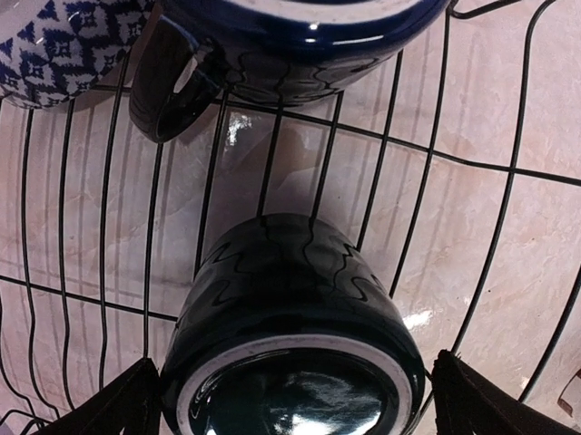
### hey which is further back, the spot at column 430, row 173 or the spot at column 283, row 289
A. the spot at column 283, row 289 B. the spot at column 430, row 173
B.

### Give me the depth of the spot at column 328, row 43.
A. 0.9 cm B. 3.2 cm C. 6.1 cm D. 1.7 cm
C.

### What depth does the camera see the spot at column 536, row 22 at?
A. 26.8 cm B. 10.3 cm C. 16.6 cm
C.

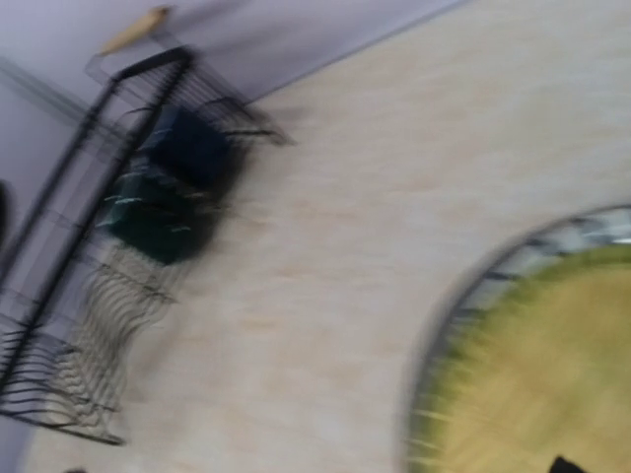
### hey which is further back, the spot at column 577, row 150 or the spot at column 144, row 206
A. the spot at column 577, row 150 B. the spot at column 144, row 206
B.

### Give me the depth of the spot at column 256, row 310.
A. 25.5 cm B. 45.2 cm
B.

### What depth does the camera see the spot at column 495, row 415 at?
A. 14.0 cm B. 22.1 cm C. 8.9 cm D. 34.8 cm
B.

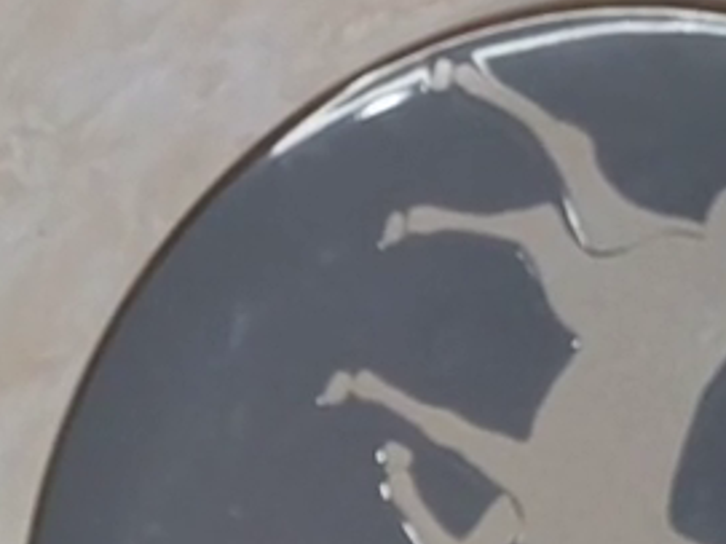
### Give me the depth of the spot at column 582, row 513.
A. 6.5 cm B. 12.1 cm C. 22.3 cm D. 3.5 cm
C.

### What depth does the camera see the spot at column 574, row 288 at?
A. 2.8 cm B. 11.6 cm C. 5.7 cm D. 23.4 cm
D.

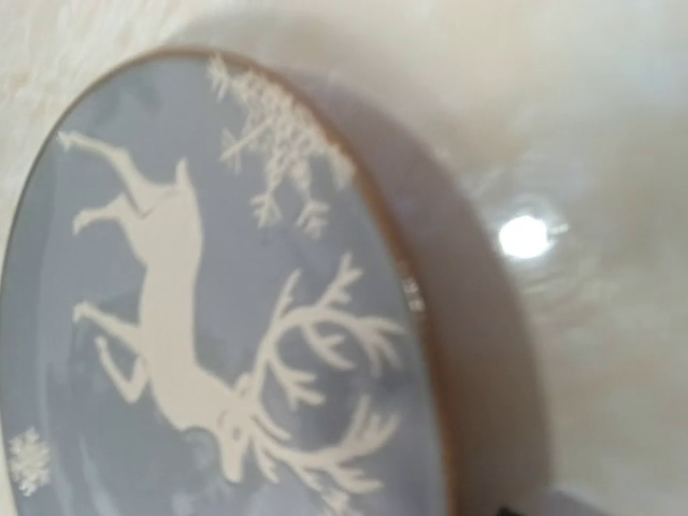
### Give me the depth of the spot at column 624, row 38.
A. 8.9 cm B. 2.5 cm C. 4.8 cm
A.

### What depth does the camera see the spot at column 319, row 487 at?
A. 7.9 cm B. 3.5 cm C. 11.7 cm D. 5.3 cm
C.

